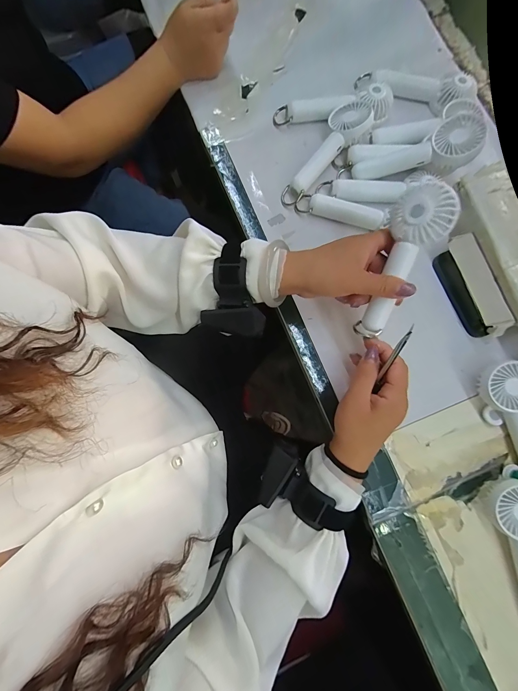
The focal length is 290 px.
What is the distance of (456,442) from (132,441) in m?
0.352

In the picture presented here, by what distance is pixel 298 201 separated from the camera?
0.389 m

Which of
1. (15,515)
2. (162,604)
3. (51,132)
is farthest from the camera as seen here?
(51,132)

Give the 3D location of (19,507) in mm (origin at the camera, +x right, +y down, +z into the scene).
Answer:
(-121, 82, 144)

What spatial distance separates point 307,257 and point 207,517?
10.17 inches

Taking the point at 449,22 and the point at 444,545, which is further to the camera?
the point at 449,22

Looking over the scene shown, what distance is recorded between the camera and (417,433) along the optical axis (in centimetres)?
34.0

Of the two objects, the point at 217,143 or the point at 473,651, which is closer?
the point at 473,651

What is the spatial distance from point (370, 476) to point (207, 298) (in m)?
0.279

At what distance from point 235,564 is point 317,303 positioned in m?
0.305

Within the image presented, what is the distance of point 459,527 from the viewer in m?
0.320

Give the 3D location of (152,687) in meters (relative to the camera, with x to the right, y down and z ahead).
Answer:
(-0.061, 0.196, 0.164)

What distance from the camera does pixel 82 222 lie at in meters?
0.283

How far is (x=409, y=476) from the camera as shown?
0.332m

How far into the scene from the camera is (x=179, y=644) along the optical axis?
187mm

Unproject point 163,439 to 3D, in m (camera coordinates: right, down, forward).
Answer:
(-0.081, 0.080, 0.241)

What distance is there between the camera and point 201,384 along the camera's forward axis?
0.534 meters

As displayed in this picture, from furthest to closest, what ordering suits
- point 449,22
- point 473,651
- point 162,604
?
1. point 449,22
2. point 473,651
3. point 162,604

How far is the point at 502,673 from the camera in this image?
29.7cm

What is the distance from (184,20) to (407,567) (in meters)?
0.708

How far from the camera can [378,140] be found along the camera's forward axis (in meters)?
0.393

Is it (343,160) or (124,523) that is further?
(343,160)

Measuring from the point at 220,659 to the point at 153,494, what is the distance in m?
0.156
